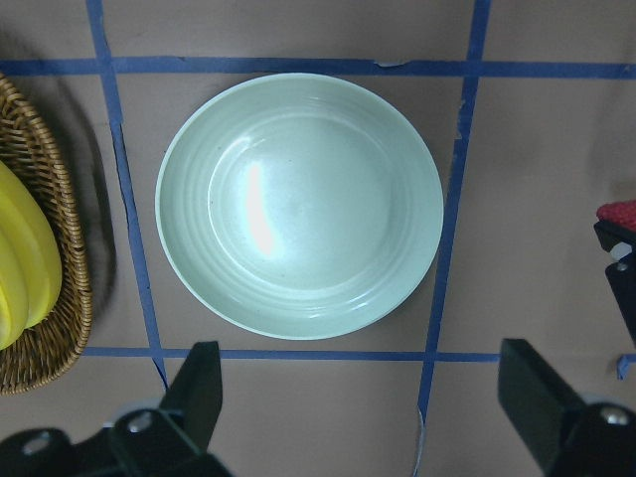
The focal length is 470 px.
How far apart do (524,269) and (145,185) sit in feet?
0.96

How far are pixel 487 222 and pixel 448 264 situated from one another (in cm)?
4.4

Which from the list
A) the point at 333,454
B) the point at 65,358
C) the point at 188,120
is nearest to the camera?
the point at 188,120

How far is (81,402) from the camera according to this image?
1.401ft

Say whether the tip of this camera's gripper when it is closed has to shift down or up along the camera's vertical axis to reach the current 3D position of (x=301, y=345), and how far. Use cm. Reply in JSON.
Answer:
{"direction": "down", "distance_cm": 5.3}

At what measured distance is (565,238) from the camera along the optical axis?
35.0 cm

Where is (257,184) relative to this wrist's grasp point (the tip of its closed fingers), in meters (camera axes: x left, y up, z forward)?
(0.059, 0.076, 0.166)

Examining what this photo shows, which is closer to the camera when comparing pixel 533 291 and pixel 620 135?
pixel 620 135

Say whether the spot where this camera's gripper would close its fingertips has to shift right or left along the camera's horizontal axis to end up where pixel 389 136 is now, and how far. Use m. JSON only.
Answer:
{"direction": "right", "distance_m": 0.030}

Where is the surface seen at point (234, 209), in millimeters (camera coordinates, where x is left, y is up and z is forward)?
(66, 20, 333)

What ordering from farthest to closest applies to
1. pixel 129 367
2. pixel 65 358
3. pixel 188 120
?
pixel 129 367 > pixel 65 358 > pixel 188 120

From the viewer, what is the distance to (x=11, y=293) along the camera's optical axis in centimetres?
28.8

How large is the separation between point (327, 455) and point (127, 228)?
288 millimetres

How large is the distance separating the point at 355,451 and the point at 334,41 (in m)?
0.37

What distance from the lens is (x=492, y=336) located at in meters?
0.39

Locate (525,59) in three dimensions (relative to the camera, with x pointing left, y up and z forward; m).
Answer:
(-0.127, 0.114, 0.295)

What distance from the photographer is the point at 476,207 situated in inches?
13.34

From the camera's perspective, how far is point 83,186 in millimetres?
333

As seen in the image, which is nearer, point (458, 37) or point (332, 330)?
point (458, 37)

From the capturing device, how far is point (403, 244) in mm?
339

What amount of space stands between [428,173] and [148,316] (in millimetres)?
251

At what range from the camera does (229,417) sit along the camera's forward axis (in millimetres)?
433

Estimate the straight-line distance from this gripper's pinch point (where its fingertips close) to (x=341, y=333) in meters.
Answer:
0.20

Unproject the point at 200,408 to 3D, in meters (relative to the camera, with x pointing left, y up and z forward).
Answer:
(0.033, -0.045, 0.121)

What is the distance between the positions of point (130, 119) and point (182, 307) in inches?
5.98

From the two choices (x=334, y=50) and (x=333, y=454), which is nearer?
(x=334, y=50)

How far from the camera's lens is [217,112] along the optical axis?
291 mm
